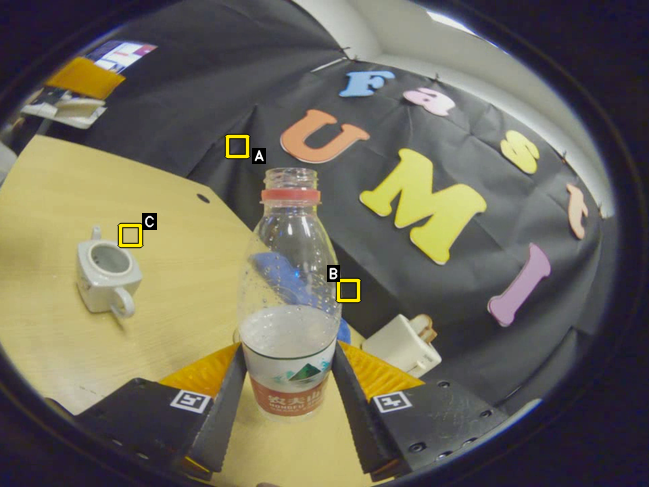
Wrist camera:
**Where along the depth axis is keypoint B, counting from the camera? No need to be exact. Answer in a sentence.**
Its depth is about 645 mm.

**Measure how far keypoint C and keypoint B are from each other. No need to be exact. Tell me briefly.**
roughly 592 mm

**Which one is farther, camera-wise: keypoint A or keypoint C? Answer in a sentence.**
Keypoint A is more distant.

